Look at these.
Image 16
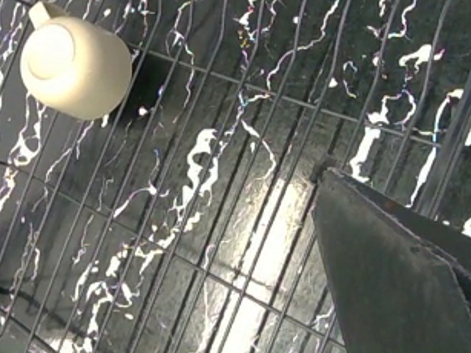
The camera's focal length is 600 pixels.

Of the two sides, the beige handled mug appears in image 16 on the left.
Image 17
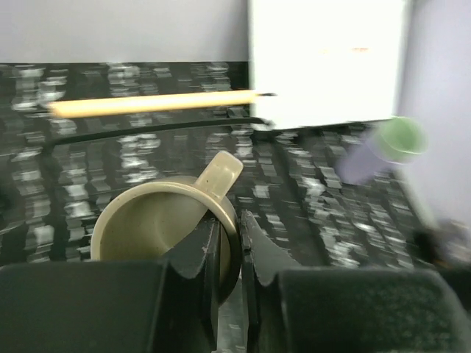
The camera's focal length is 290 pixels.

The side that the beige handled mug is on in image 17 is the left.
